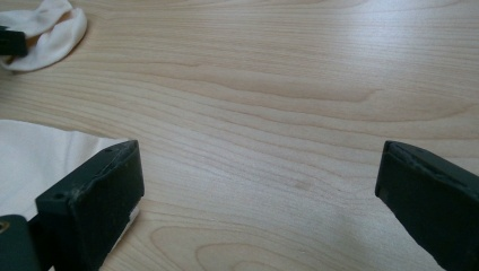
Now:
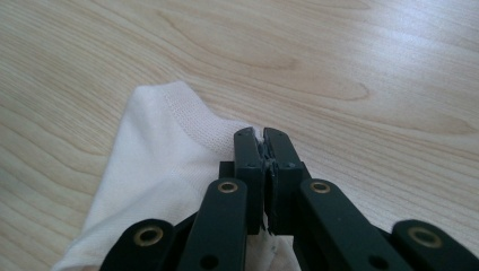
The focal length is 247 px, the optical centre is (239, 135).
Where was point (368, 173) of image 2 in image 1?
[186, 23]
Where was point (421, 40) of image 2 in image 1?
out of view
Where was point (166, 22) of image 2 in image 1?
out of view
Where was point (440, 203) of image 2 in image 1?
[215, 24]
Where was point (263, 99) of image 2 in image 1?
[144, 11]
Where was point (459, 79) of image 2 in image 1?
out of view
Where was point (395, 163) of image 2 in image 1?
[199, 16]
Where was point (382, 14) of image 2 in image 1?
out of view
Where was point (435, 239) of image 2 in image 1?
on the gripper
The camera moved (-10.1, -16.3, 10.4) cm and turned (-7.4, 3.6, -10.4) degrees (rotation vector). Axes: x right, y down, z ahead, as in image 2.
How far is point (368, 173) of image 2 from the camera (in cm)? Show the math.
Match in image 1: (186, 23)
Lens distortion: small
With the camera's turn undone = (186, 23) rotated by (7.4, -3.6, 10.4) degrees = (191, -30)
Parallax in y = -30 − 173 = -203 px
Pixels from centre = -30 − 135 = -165 px
Depth = (focal length × move down − pixels from centre × move ahead) / parallax = (247 × (-16.3) − (-165) × 10.4) / (-203) = (-4026.1 − (-1716)) / (-203) = -2310.1 / (-203) = 11.4 cm
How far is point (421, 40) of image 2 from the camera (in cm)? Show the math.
Match in image 1: out of view, so can't triangulate
Depth ≈ 14.2 cm
